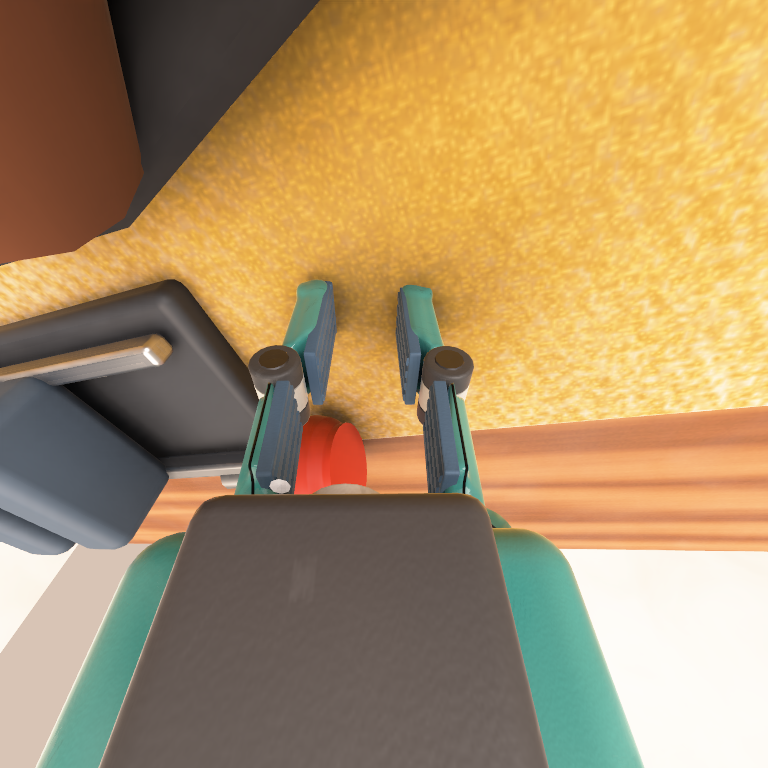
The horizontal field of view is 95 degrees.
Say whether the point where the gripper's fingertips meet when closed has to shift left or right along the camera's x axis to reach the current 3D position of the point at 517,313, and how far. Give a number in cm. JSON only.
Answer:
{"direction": "right", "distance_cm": 5.9}

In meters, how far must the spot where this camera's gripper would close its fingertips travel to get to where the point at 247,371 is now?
0.07

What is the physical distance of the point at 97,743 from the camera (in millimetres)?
38

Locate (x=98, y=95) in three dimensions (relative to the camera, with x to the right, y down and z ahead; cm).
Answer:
(-4.1, -4.1, 5.0)

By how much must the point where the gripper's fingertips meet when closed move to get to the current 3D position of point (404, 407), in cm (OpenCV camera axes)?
(1.8, 3.4, 4.8)

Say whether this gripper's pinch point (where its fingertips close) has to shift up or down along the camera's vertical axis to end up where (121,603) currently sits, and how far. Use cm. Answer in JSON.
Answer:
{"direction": "down", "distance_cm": 5.2}

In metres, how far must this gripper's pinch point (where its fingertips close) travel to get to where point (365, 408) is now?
0.06

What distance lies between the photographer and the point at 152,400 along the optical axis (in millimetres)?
182

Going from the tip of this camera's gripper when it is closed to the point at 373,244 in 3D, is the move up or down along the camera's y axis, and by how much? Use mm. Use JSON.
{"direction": "up", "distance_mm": 28}

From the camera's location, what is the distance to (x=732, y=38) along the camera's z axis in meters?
0.08

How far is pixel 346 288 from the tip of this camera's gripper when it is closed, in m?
0.02

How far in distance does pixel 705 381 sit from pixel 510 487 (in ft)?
0.41

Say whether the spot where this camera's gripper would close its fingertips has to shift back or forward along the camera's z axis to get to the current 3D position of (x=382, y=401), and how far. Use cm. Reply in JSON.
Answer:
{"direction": "forward", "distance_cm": 4.7}

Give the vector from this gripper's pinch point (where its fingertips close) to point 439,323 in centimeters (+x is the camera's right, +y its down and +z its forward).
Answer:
(3.0, -0.3, 0.8)

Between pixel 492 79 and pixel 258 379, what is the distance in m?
0.10

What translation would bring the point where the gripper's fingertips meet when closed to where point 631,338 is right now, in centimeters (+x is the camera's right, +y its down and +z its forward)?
(10.4, 0.4, 0.2)

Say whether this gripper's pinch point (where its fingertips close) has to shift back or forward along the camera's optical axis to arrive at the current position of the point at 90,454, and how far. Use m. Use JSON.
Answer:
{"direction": "forward", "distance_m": 0.036}

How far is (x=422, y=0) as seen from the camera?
0.08m

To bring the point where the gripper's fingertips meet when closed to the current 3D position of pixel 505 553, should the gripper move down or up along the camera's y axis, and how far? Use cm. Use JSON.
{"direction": "down", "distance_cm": 4.7}

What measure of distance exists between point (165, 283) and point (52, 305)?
2.75 inches
